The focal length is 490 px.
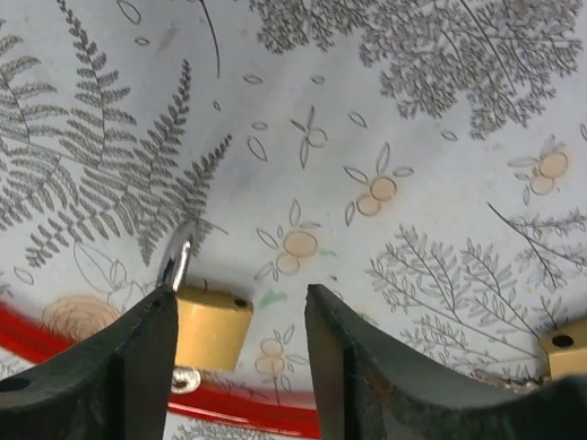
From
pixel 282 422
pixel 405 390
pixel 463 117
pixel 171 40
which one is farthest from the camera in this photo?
pixel 282 422

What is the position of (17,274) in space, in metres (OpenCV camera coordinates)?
(-0.109, 0.021, 0.183)

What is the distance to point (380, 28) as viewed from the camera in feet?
0.522

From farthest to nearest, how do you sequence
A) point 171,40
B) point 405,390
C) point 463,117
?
point 463,117, point 171,40, point 405,390

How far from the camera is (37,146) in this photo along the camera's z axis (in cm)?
16.3

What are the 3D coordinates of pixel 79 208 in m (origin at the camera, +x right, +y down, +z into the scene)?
(-0.079, -0.004, 0.174)

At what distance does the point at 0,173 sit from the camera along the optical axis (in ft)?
0.542

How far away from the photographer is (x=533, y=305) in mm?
212

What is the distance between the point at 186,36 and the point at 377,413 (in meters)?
0.128

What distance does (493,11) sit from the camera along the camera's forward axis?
0.527ft

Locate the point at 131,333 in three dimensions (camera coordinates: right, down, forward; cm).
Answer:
(-3.3, 2.3, 9.7)

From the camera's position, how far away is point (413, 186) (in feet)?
0.601

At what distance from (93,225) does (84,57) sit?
0.198ft

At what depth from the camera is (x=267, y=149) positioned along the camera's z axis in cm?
17.2

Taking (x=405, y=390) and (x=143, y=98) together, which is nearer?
(x=405, y=390)

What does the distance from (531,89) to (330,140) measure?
6.8 cm

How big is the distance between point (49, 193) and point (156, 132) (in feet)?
0.154

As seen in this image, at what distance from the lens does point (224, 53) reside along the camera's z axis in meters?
0.157

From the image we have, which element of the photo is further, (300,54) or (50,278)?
(50,278)

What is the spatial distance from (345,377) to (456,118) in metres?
0.115

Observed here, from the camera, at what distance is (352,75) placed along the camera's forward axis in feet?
0.539

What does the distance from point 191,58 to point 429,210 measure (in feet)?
0.333

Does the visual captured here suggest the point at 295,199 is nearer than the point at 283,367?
Yes
